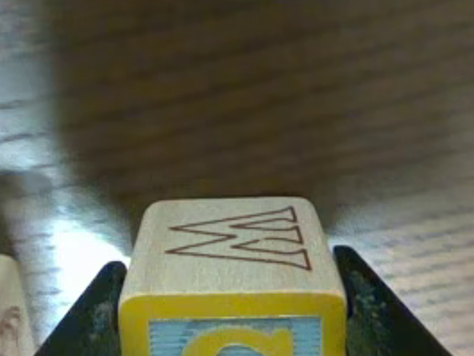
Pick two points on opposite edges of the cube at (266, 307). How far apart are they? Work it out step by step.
Physical span: about 3.0 cm
Edges: (120, 307), (346, 307)
Apparent span = 346 - 120 = 226 px
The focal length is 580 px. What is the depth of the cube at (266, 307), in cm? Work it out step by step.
Distance from the camera = focal length * physical span / apparent span = 580 * 3.0 / 226 = 7.7 cm
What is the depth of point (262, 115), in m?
0.100
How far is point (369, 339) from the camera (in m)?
0.070
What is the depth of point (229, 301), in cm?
7.6
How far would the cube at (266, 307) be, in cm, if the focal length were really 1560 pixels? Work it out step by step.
Distance from the camera = focal length * physical span / apparent span = 1560 * 3.0 / 226 = 20.7 cm
